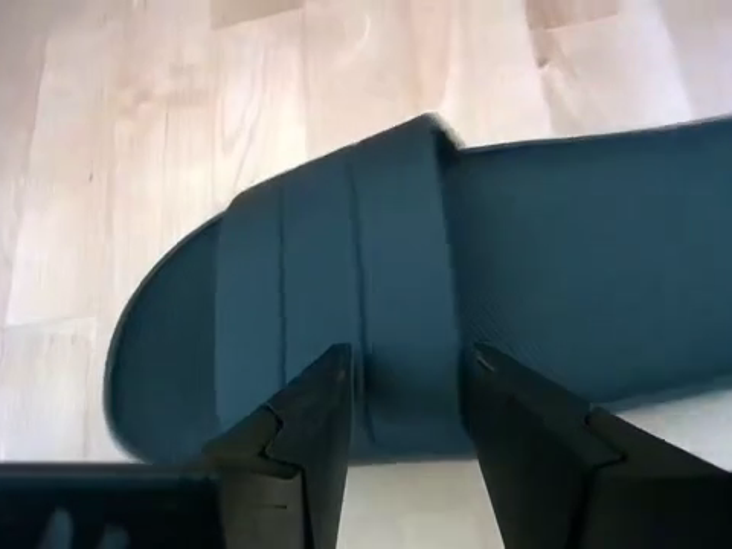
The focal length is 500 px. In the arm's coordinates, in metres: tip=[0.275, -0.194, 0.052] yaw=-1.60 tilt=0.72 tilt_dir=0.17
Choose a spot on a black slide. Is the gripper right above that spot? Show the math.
Black slide: pixel (619, 253)
Where the gripper would land: (400, 370)
Offset right in the picture ≈ 0.062 m
Offset up in the picture ≈ 0.036 m
Picture right, in the arm's axes = (cos(yaw), sin(yaw)) = (cos(-1.60), sin(-1.60)) = (-0.029, -1.000)
Picture up, in the arm's axes = (-sin(yaw), cos(yaw)) = (1.000, -0.029)
Move = offset right * picture right + offset up * picture up = 0.062 * (-0.029, -1.000) + 0.036 * (1.000, -0.029) = (0.034, -0.063) m
Goal = tip + move = (0.275, -0.194) + (0.034, -0.063) = (0.309, -0.257) m
Distance to move = sqrt(0.034^2 + (-0.063)^2) = 0.072 m
Lined up (within 0.02 m)? 0.072 >= 0.02, so no
